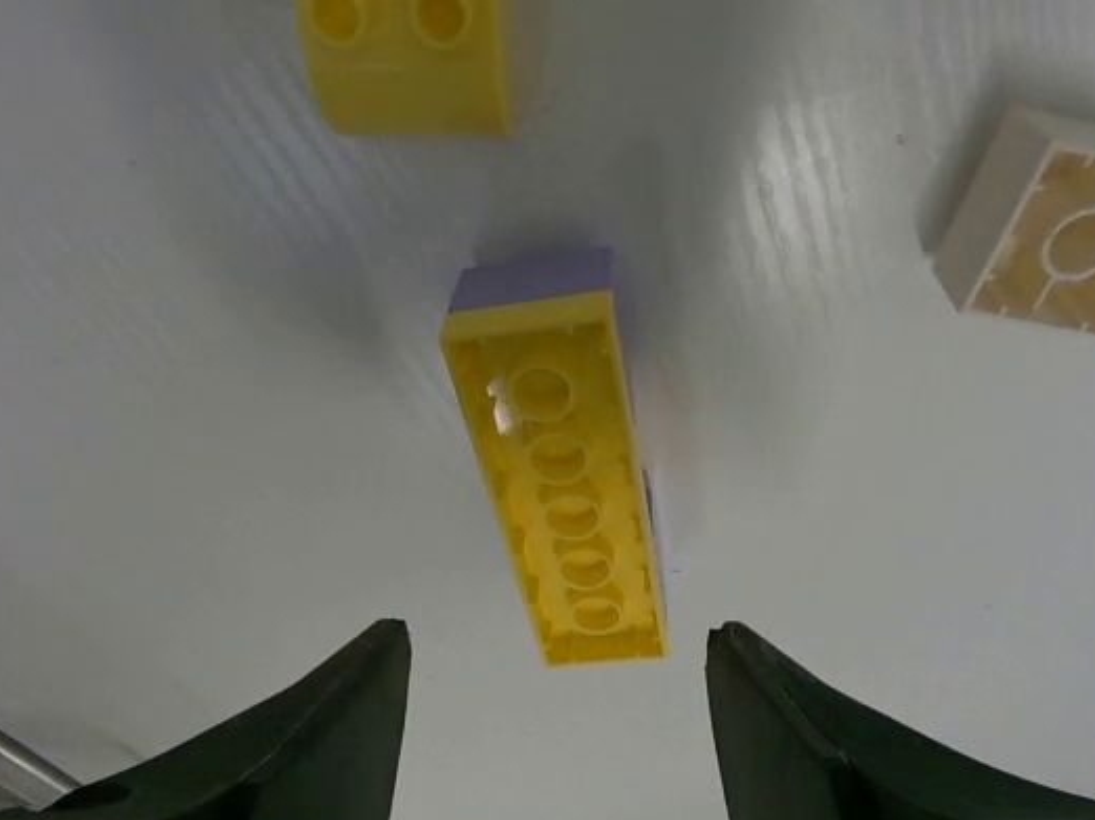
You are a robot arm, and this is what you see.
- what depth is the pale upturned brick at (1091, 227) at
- 0.140 m
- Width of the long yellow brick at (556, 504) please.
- 0.032 m
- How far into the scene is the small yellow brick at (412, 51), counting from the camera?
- 0.128 m
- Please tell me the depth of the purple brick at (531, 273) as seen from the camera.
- 0.163 m
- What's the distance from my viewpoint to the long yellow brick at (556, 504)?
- 0.178 m
